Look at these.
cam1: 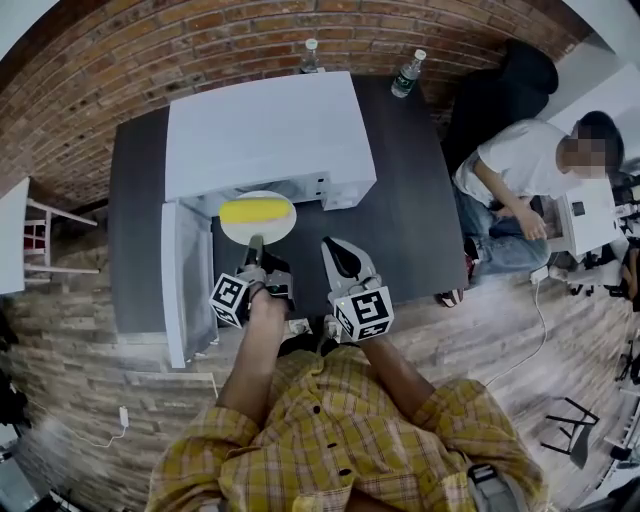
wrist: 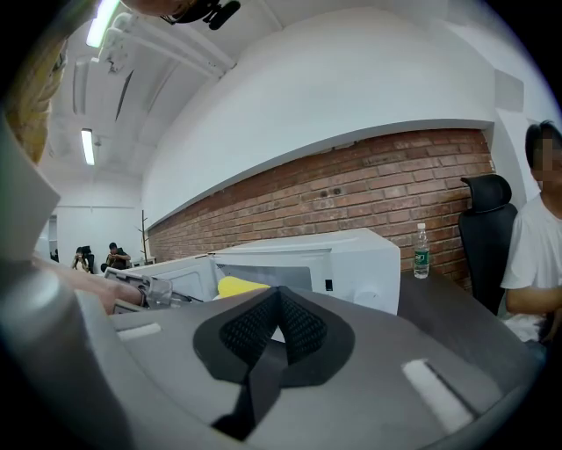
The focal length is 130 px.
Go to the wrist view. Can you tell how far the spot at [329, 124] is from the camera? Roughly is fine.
51 centimeters

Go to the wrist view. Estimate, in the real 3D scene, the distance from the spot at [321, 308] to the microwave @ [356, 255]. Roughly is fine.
12 centimeters

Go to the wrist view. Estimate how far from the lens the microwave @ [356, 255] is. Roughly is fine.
16 centimeters

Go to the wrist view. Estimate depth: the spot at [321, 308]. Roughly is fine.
7 centimeters

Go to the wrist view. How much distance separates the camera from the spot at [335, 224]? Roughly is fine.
64 centimeters

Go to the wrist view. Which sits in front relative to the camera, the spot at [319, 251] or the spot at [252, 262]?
The spot at [319, 251]

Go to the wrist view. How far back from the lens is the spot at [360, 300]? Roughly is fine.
16 centimeters

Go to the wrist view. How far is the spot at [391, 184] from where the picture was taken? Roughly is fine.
50 centimeters

